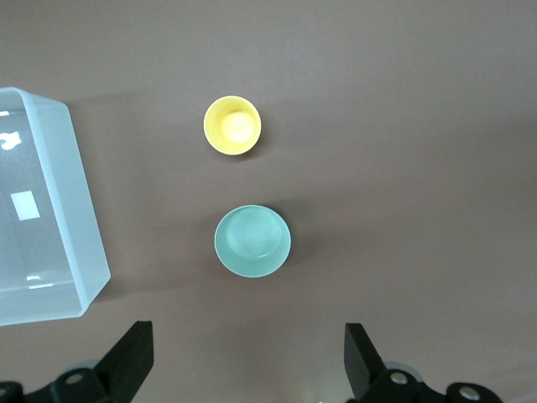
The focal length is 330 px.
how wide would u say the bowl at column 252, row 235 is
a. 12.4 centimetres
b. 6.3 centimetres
a
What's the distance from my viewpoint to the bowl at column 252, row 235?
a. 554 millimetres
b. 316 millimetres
a
